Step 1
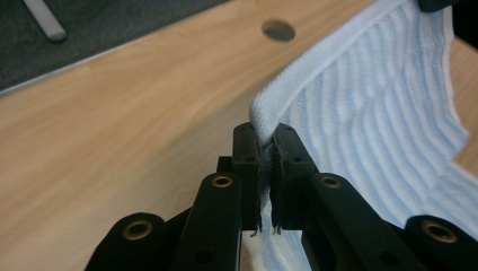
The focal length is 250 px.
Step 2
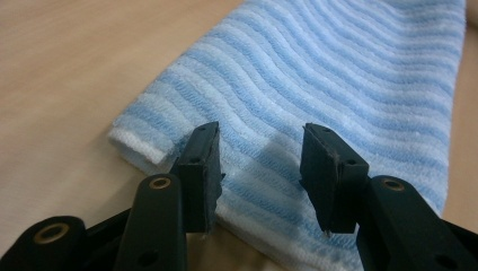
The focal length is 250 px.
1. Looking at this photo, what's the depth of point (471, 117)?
Estimated at 7.9 in.
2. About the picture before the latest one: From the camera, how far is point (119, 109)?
I'd say 9.7 in.
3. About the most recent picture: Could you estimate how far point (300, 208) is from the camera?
Depth: 3.7 in.
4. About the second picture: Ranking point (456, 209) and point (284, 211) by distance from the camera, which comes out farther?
Point (456, 209) is farther.
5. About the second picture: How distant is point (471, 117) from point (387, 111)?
~4.5 in
